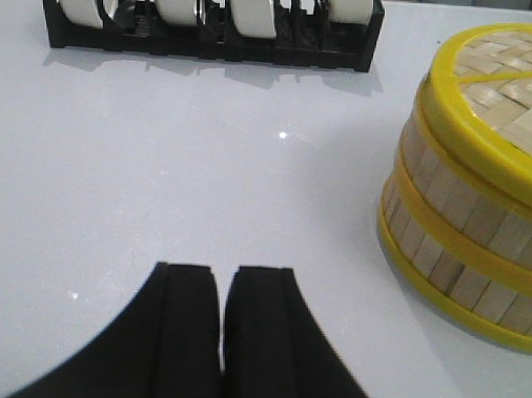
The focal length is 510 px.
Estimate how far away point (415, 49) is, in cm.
71.6
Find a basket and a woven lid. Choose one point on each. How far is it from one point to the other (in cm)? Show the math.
Basket: pixel (469, 204), depth: about 33.3 cm
Woven lid: pixel (490, 91), depth: about 33.9 cm
Gap across the image: about 7.5 cm
Depth gap = 33.9 - 33.3 = 0.6 cm
Straight-line distance = sqrt(gap across the image^2 + depth gap^2) = sqrt(7.5^2 + 0.6^2) = 7.5 cm
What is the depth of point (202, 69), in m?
0.642
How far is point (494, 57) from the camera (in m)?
0.366
